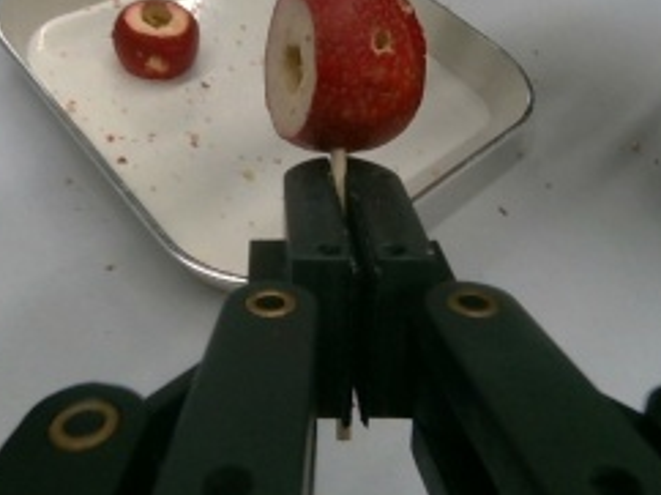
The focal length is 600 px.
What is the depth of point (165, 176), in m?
0.181
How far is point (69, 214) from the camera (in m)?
0.170
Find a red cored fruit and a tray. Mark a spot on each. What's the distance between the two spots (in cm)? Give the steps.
Red cored fruit: at (157, 28), depth ≈ 19.8 cm
Tray: at (176, 138), depth ≈ 19.1 cm
Difference in the image plane ≈ 3.8 cm
Depth difference = 19.8 - 19.1 = 0.7 cm
Distance = sqrt(difference in the image plane^2 + depth difference^2) = sqrt(3.8^2 + 0.7^2) = 3.9 cm
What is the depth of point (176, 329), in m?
0.153
